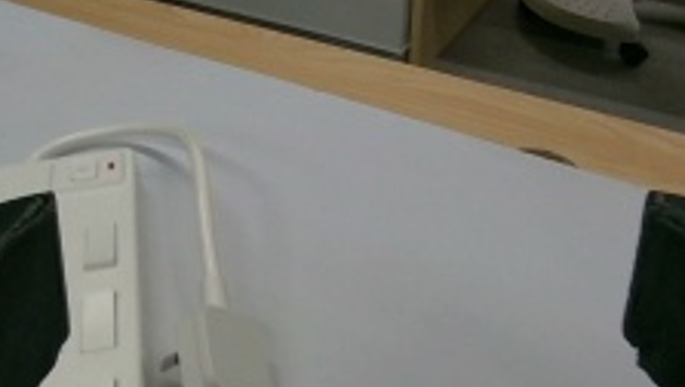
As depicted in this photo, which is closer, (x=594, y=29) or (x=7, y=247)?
(x=7, y=247)

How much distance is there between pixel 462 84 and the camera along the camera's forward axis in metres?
0.487

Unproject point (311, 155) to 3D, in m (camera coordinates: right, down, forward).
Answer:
(-0.019, -0.022, 0.386)

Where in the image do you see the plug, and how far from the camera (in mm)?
(222, 363), 239 mm

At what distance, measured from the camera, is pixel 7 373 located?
0.246 ft

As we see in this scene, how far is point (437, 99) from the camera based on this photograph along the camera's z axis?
47.3 centimetres

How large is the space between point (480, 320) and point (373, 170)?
0.371 ft

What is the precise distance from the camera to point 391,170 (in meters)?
0.377

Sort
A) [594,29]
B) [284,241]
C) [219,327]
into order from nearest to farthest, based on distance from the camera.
[219,327]
[284,241]
[594,29]

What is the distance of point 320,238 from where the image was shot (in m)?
0.334

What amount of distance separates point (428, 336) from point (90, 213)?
0.165 m

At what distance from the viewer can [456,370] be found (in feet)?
0.903

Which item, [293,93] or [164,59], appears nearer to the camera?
[293,93]

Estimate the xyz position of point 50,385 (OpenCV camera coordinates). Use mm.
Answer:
(-106, 70, 235)

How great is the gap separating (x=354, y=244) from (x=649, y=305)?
0.236m

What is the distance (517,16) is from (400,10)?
525mm

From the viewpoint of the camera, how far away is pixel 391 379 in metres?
0.271

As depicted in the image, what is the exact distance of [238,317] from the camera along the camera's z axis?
25.8 centimetres
